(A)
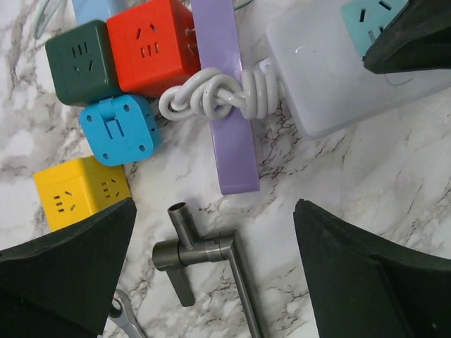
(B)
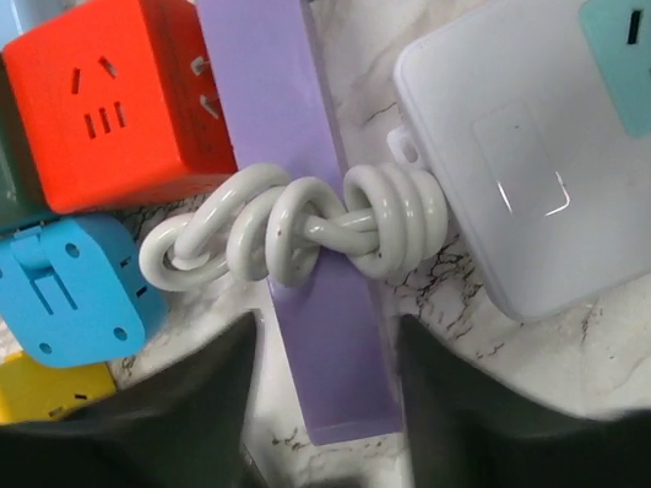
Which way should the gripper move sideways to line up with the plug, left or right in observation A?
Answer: Left
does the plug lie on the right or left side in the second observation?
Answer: Left
